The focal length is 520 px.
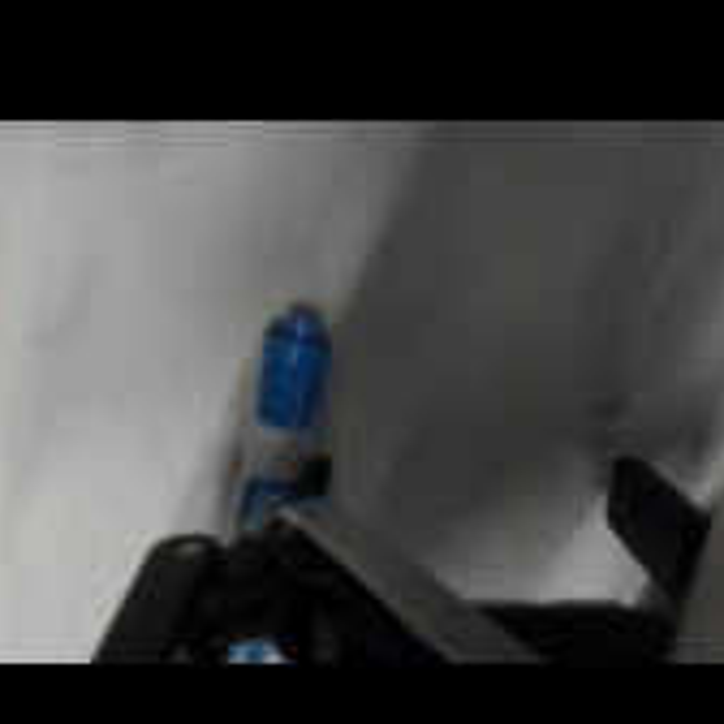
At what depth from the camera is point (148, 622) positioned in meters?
0.079

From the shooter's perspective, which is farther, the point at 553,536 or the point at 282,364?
the point at 553,536

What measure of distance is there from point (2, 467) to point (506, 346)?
0.498ft

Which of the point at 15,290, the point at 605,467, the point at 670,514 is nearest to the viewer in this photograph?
the point at 670,514

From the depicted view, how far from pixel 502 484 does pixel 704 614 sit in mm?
91

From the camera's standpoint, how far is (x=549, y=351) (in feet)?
0.516

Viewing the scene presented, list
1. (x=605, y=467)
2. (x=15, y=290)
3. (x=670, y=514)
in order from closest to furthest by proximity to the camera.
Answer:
1. (x=670, y=514)
2. (x=15, y=290)
3. (x=605, y=467)

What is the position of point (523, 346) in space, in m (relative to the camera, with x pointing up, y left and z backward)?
(0.004, -0.048, -0.156)

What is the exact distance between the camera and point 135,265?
14.3 cm

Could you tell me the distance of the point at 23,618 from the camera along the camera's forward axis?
0.528 ft

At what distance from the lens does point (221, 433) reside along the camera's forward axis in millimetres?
154

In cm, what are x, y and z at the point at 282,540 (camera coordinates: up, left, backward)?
(-3.6, 1.6, -10.2)

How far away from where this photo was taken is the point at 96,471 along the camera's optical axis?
15.3cm

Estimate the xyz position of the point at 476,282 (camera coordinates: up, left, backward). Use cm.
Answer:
(2.3, -3.3, -15.1)

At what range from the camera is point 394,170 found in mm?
143

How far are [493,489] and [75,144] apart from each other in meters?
0.152

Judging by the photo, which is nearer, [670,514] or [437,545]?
[670,514]

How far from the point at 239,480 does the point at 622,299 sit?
12.7 cm

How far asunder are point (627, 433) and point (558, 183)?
8.1cm

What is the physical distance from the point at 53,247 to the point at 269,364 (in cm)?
6.3

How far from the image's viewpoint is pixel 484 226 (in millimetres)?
148

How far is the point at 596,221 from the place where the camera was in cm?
15.1

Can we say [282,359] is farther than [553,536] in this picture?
No
